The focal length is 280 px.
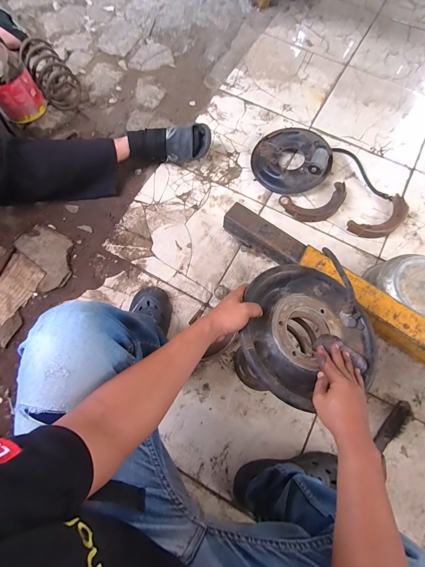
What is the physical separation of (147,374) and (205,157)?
879mm

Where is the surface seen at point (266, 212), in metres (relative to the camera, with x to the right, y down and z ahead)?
(0.182, -0.239, 0.952)

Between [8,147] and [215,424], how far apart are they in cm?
93.8

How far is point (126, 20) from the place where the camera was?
1.279m

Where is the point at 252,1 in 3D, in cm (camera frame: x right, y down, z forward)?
(18.1, -128.3, 129.0)

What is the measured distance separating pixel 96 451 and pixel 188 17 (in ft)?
5.527

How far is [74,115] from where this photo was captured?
1089mm

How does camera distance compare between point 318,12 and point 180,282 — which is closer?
point 180,282

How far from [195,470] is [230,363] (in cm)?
27.1

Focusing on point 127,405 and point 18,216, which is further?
point 18,216

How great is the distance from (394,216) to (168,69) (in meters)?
1.062

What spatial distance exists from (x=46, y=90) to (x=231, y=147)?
695 mm

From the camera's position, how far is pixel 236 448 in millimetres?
717

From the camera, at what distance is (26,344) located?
0.349 meters

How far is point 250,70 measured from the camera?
3.835ft

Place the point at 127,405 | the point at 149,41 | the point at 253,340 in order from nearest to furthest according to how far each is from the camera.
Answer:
the point at 127,405 → the point at 253,340 → the point at 149,41

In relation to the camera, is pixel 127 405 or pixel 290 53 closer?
pixel 127 405

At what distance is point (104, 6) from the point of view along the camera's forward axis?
4.279 ft

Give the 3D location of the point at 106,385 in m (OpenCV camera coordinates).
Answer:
(-0.131, 0.127, 0.350)

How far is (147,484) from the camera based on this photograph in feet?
1.251

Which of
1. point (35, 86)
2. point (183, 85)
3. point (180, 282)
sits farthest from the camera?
point (183, 85)

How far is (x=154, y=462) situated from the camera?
400 mm

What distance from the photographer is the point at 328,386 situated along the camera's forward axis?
0.447 metres
